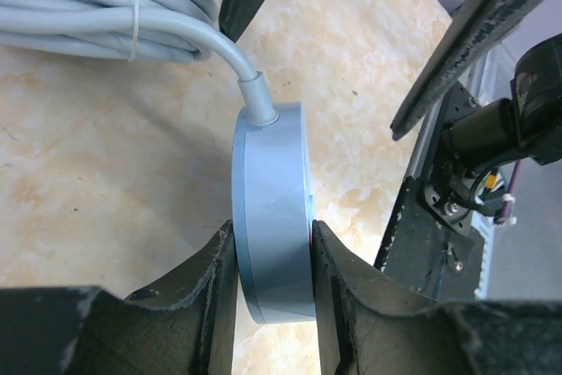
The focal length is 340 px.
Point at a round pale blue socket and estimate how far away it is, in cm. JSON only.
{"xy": [272, 197], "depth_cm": 12.3}
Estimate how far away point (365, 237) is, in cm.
27.2
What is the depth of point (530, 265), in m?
0.39
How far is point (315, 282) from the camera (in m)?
0.13
